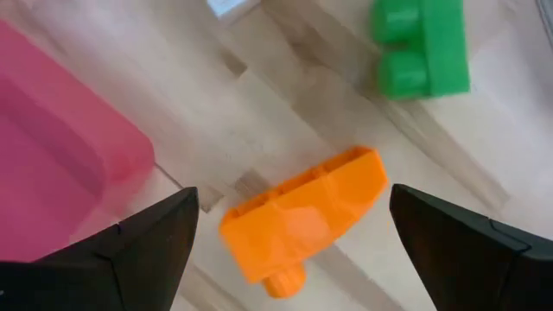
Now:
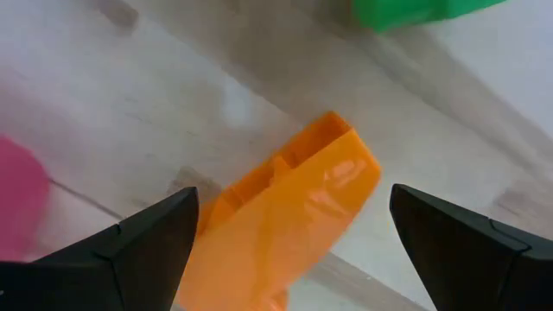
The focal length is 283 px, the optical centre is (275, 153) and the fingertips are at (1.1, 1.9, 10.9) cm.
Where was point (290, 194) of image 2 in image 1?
[323, 190]
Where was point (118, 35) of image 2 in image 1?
[231, 79]
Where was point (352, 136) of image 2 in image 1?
[373, 155]
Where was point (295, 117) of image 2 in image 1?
[331, 145]
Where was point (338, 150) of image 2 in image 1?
[359, 164]
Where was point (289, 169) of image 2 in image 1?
[324, 173]
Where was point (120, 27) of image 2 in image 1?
[234, 74]
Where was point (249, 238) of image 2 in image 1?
[283, 218]
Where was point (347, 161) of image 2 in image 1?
[365, 171]
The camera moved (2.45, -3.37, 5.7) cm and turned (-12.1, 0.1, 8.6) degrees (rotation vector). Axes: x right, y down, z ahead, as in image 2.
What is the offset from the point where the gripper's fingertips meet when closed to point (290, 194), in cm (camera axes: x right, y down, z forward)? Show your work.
Same point in image 1: (323, 190)
Lens distortion: small
Corrected for the turn = (323, 190) rotated by (12.1, -0.1, -8.6) degrees = (323, 123)
Shift in y = 123 - 194 = -71 px
Pixels from centre = 123 - 153 = -30 px
Depth = (focal length × move down - pixels from centre × move ahead) / shift = (283 × (-3.37) - (-30) × 5.7) / (-71) = (-953.71 - (-171)) / (-71) = -782.71 / (-71) = 11.0 cm
Right of the camera = (x - centre x) × depth / focal length = (290 - 275) × 11.0 / 283 = 0.6 cm
Down from the camera = (y - centre y) × depth / focal length = (194 - 153) × 11.0 / 283 = 1.6 cm
From the fingertips = (right, down, depth) - fingertips = (0.6, 1.6, 11.0) - (1.1, 1.9, 10.9) = (-0.5, -0.3, 0.1) cm
Between the fingers? yes
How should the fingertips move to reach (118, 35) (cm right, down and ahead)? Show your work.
Same point in image 1: (231, 79)
Lens distortion: small
Corrected for the turn = (231, 79) rotated by (12.1, -0.1, -8.6) degrees = (211, 19)
Shift in x = 211 - 118 = 93 px
Pixels from centre = 211 - 275 = -64 px
Depth = (focal length × move right - pixels from centre × move ahead) / shift = (283 × 2.45 - (-64) × 5.7) / 93 = (693.35 - (-364.8)) / 93 = 1058.15 / 93 = 11.4 cm
Right of the camera = (x - centre x) × depth / focal length = (118 - 275) × 11.4 / 283 = -6.3 cm
Down from the camera = (y - centre y) × depth / focal length = (35 - 153) × 11.4 / 283 = -4.8 cm
From the fingertips = (right, down, depth) - fingertips = (-6.3, -4.8, 11.4) - (1.1, 1.9, 10.9) = (-7.4, -6.7, 0.5) cm
Between the fingers? no
